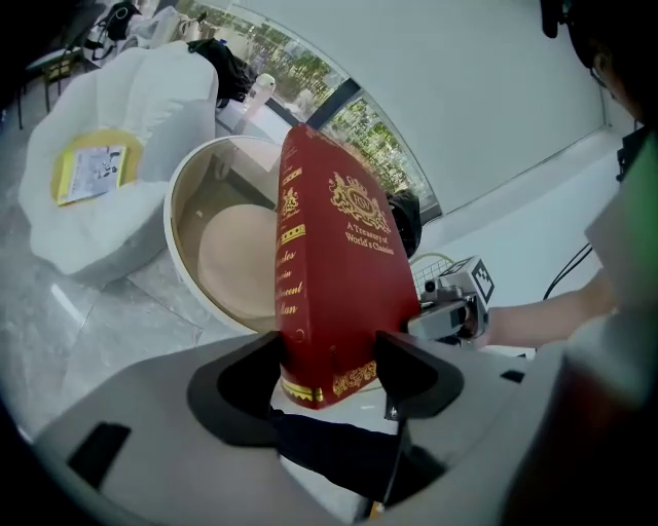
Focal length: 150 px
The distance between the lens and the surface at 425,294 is 23 cm.
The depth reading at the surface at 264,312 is 47 cm.
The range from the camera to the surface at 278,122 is 62 cm.
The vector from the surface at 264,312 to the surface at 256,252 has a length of 22 cm.
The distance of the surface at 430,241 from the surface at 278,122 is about 110 cm.
